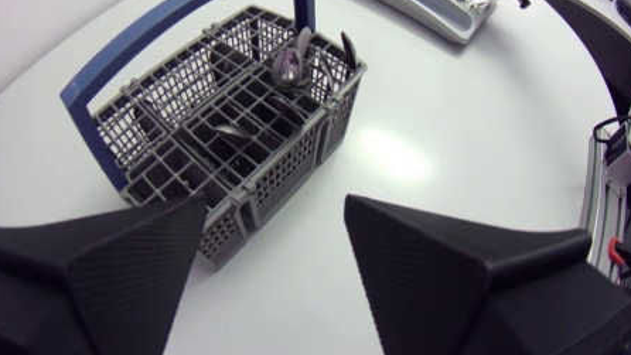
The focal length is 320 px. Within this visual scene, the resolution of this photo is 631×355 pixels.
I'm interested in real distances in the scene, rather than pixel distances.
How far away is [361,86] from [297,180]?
0.183 m

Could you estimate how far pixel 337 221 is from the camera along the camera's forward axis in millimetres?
332

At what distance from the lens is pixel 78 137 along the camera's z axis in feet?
1.121

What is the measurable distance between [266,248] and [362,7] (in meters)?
0.430

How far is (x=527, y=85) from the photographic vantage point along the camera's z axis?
1.486ft

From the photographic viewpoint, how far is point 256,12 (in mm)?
299

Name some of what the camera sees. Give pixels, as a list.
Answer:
- cutlery basket (232,118)

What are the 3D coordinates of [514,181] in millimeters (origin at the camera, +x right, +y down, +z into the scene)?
(265, 17, 369)

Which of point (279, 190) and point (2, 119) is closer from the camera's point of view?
point (279, 190)

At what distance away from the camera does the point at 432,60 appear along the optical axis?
17.85 inches

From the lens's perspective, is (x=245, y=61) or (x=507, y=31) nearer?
(x=245, y=61)

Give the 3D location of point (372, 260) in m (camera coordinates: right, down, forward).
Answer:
(0.018, 0.026, 0.097)

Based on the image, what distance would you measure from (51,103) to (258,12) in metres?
0.358

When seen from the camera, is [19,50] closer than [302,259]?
No

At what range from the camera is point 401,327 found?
0.080 m

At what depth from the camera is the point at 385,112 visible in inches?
15.72

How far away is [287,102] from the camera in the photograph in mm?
246

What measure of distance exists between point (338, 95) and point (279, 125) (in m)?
0.054
